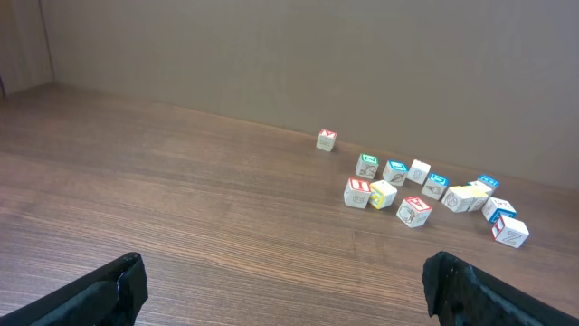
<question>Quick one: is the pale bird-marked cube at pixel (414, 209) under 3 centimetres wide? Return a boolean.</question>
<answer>false</answer>
